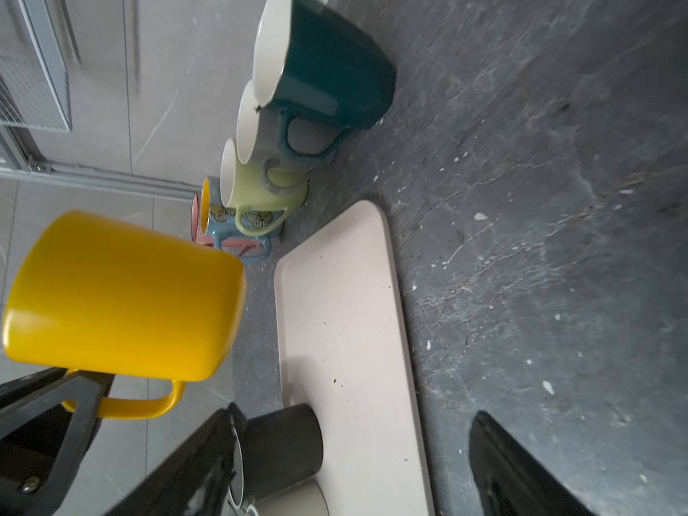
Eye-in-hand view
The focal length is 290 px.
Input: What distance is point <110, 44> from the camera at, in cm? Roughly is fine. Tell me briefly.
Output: Point <110, 44> has a depth from the camera of 45 cm.
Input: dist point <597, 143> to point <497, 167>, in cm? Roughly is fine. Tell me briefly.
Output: Taking depth into account, point <597, 143> and point <497, 167> are 5 cm apart.
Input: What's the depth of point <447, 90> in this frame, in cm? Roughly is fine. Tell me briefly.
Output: The camera is separated from point <447, 90> by 22 cm.
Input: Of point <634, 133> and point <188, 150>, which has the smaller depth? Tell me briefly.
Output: Weighing point <634, 133> against point <188, 150> for camera distance, the nearer is point <634, 133>.
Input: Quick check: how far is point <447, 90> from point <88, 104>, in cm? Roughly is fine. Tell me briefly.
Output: The estimated distance from point <88, 104> to point <447, 90> is 66 cm.
